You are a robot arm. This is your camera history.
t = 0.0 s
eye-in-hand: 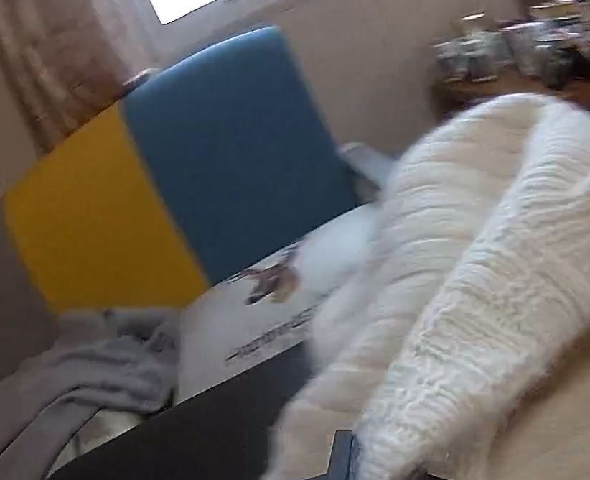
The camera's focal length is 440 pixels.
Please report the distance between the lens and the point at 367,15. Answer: I'd say 113.6 centimetres.
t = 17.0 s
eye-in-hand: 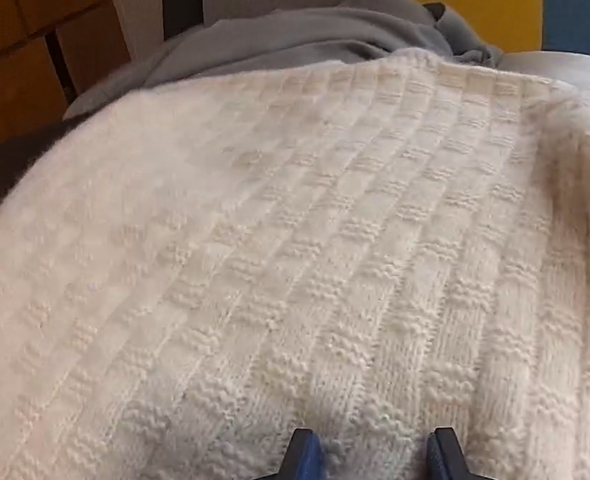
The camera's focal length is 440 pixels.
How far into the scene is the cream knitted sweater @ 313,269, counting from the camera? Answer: Looks like 17.8 centimetres.
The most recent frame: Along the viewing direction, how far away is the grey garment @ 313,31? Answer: Maybe 71.0 centimetres.
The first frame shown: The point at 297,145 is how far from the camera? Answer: Estimated at 93.9 centimetres.
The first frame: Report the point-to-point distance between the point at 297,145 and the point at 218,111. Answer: Approximately 18.4 centimetres.
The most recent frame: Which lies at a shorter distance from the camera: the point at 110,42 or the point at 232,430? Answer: The nearer one is the point at 232,430.
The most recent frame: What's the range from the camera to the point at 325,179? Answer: Looks like 22.9 centimetres.
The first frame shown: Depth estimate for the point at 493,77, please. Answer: Depth: 100.7 centimetres.
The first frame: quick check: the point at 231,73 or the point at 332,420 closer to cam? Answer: It looks like the point at 332,420 is nearer.
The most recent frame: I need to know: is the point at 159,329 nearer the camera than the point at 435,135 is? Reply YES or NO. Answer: YES
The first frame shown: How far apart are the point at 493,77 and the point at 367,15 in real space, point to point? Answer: Estimated: 39.2 centimetres.
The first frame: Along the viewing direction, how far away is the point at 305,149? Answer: It's about 94.2 centimetres away.
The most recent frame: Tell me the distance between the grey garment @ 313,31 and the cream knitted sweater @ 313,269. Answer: 65.0 centimetres or so.
